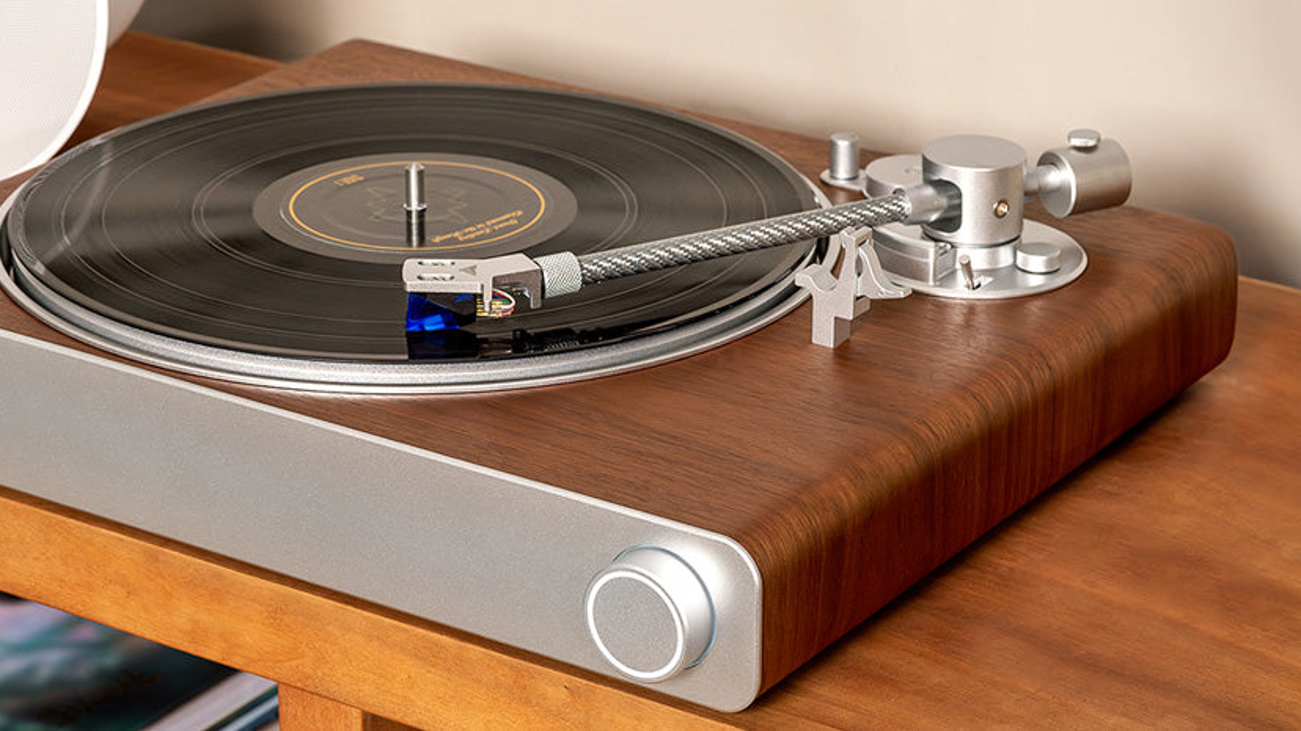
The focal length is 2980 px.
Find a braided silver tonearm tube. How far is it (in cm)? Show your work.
Location: (907, 220)
Edge pixels: (404, 288), (1128, 192)
Size in the image = √((1128 − 404)² + (288 − 192)²) = 730 px
True size ≈ 26.7 cm
Distance = focal length × true size ÷ size in the image = 2980 × 26.7 ÷ 730 = 109.0 cm
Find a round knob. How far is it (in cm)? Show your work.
Location: (649, 615)
Edge pixels: (621, 554), (677, 673)
Size in the image = √((677 − 621)² + (673 − 554)²) = 132 px
True size ≈ 4.0 cm
Distance = focal length × true size ÷ size in the image = 2980 × 4.0 ÷ 132 = 90.3 cm
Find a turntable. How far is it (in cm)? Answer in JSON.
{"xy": [522, 357], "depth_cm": 101.4}
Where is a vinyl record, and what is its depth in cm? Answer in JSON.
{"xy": [338, 236], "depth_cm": 112.1}
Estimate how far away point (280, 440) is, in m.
0.981
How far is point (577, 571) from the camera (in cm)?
93.0
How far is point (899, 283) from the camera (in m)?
1.079
